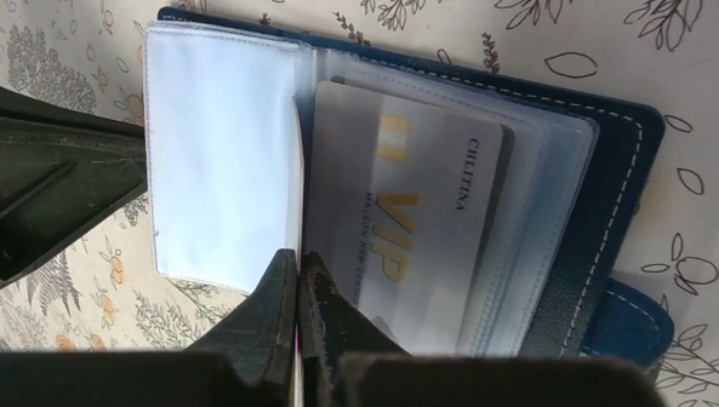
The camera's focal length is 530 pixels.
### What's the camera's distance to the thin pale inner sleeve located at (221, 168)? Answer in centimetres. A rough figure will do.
Approximately 17 centimetres.

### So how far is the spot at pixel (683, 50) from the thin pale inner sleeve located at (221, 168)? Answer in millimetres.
Approximately 129 millimetres.

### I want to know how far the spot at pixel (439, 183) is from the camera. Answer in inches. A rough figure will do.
5 inches, roughly.

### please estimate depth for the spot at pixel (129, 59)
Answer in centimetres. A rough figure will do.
It's about 21 centimetres away.

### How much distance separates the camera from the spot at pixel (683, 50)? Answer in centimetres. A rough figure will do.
Maybe 11 centimetres.

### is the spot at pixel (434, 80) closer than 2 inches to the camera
no

